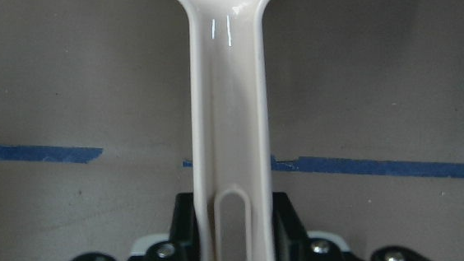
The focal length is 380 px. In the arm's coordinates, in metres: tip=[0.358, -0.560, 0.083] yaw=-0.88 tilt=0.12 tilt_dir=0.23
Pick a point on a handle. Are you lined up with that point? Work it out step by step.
Handle: at (232, 191)
Spot straight below the gripper: (230, 216)
Error right in the image ≈ -0.001 m
Error up in the image ≈ 0.015 m
Image right, in the arm's axes = (cos(yaw), sin(yaw)) = (cos(-0.88), sin(-0.88)) = (0.637, -0.771)
Image up, in the arm's axes = (-sin(yaw), cos(yaw)) = (0.771, 0.637)
Move = error right * image right + error up * image up = -0.001 * (0.637, -0.771) + 0.015 * (0.771, 0.637) = (0.011, 0.010) m
New position = tip + move = (0.358, -0.560) + (0.011, 0.010) = (0.369, -0.550) m
Length of the move = sqrt(0.011^2 + 0.010^2) = 0.015 m
Lined up (within 0.02 m)? 0.015 < 0.02, so yes
